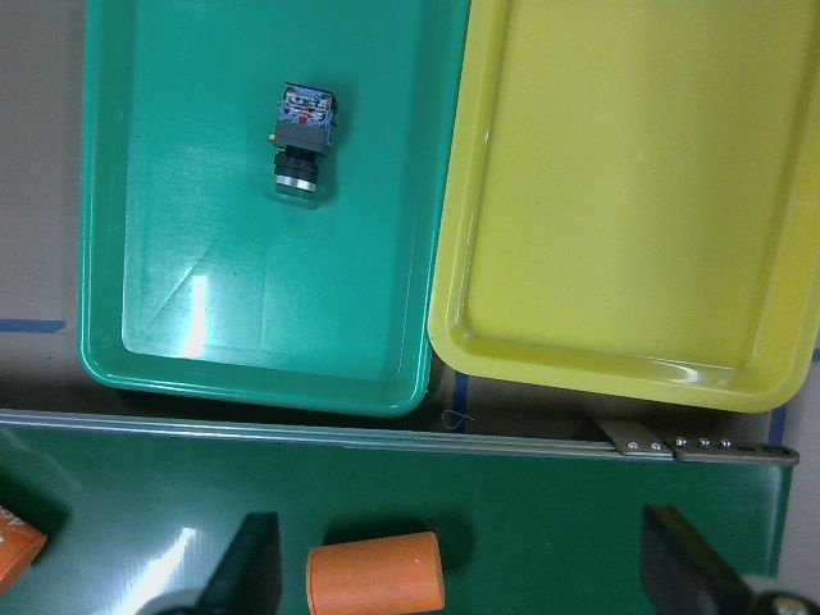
**With respect to the gripper, is the plain orange cylinder located on the left or on the right?**
Left, that's it.

**From the fingertips, how far forward (along the gripper axis) is the plain orange cylinder?**
Still 19.3 centimetres.

**vertical distance from gripper axis to the plain orange cylinder (tool frame)?**
You need 12.4 centimetres down.

